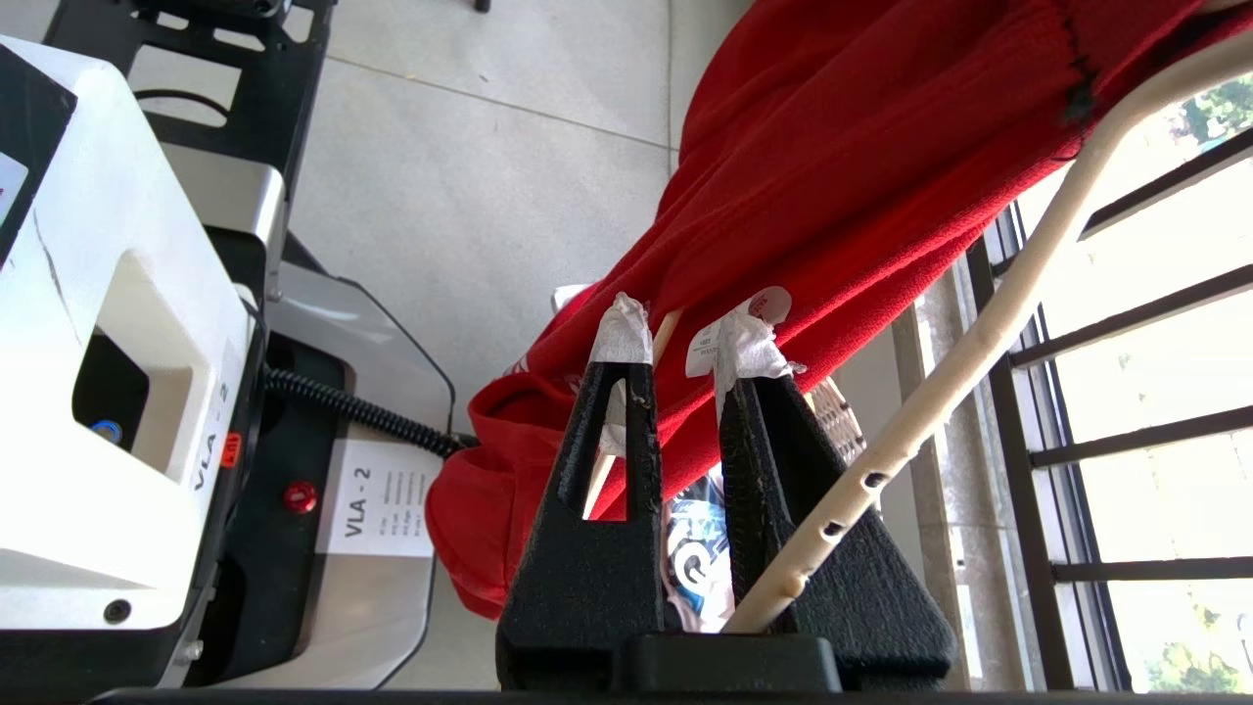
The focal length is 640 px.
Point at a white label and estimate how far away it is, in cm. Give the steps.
Location: (376, 493)
Endpoints: (375, 554), (385, 442)
Apparent size = √((385 - 375)² + (554 - 442)²) = 112 px
True size ≈ 10.1 cm
Depth = focal length · true size / apparent size = 640 · 10.1 / 112 = 57.7 cm
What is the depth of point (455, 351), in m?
0.921
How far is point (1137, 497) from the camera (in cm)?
71.8
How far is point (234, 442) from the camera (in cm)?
39.0
